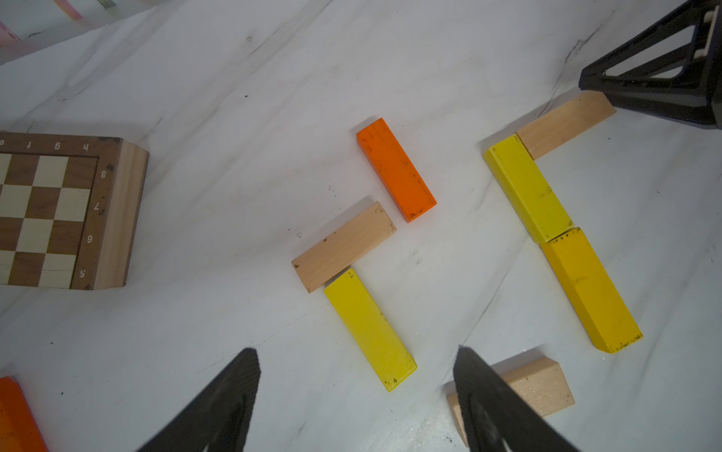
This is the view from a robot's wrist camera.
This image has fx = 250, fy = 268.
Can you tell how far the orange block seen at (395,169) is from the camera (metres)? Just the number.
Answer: 0.222
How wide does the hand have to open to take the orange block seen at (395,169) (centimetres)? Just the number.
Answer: 3.1
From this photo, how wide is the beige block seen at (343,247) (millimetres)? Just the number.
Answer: 28
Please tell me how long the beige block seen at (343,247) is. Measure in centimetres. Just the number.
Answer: 8.7
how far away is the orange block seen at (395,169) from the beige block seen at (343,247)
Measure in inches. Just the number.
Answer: 3.0
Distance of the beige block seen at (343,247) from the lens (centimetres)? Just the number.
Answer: 21.3
